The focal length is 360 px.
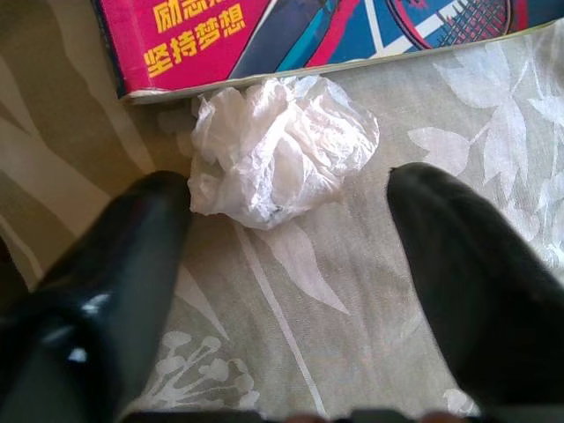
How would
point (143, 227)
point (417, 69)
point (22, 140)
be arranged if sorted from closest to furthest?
point (143, 227) < point (22, 140) < point (417, 69)

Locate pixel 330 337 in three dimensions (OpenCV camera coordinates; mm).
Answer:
(18, 46, 124)

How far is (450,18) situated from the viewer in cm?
11.2

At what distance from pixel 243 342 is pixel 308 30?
9.6cm

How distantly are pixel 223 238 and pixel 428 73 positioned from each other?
93 millimetres

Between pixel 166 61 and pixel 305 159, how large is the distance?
40 mm

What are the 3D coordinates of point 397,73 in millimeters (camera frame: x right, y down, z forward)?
(41, -47, 123)

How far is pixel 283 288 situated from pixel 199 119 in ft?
0.194

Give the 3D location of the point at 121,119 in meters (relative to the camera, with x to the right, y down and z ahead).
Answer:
(-0.044, -0.024, 0.097)

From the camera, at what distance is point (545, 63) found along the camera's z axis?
13.8 cm

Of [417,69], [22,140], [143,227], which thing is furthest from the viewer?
[417,69]

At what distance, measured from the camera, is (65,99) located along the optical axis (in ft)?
0.314

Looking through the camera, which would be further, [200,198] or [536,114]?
[536,114]

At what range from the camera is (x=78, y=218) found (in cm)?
10.2

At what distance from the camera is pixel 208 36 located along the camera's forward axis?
8.3cm

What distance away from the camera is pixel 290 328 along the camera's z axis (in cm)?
11.9

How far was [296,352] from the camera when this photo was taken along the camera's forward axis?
122 mm

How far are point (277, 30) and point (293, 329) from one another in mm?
91

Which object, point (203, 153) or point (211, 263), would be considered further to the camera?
point (211, 263)

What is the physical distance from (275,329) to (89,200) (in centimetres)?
7.0

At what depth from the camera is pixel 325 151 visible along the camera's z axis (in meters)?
0.094

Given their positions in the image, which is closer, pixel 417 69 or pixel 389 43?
pixel 389 43

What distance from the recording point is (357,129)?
10.0 cm
